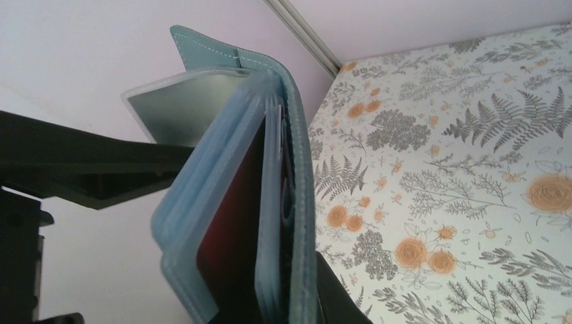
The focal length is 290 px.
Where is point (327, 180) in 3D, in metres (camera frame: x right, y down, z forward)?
(0.079, 0.031, 0.572)

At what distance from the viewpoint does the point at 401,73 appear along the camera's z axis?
22.82 inches

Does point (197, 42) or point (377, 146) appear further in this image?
point (377, 146)

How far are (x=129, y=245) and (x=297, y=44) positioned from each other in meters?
0.573

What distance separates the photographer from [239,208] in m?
0.076

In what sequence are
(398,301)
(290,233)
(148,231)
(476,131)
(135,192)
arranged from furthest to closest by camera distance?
1. (148,231)
2. (476,131)
3. (398,301)
4. (135,192)
5. (290,233)

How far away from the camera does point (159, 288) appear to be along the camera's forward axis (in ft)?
1.937

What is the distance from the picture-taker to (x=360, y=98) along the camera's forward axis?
2.067 ft

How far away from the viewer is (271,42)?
659 millimetres

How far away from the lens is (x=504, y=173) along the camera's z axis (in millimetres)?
362

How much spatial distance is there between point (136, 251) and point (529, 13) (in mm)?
768

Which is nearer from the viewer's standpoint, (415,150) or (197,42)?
(197,42)

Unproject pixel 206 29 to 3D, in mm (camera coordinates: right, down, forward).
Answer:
(-161, -268, 572)

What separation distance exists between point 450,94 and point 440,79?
4.6cm

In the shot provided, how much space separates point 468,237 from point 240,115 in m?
0.375

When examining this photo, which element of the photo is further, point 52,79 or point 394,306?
point 52,79

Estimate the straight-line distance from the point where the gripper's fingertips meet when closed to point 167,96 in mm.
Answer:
76

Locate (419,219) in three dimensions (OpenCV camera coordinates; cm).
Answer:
(18.7, 7.8, 40.7)

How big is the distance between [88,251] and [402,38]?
719 mm

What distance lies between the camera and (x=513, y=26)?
0.452 meters

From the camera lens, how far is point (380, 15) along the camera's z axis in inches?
22.08

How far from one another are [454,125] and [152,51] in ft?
1.734

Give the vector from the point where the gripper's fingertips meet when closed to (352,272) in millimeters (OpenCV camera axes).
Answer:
(97, 129, 341)

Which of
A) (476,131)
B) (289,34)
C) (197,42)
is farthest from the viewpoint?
(289,34)

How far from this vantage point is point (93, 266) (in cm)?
51.5

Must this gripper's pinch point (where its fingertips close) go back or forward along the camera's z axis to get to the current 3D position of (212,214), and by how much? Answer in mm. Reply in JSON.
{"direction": "back", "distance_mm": 26}

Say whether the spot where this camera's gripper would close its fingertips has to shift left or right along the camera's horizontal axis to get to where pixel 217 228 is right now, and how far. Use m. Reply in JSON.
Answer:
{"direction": "left", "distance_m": 0.019}
